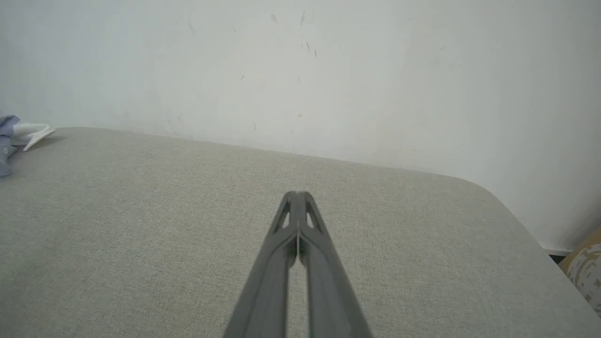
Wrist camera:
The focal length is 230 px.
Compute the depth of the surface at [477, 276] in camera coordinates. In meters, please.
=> around 0.273 m
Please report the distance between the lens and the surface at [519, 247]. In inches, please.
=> around 12.9 in
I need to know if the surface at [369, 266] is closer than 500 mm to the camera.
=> yes
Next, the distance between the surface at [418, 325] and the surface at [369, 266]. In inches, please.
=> around 2.9 in
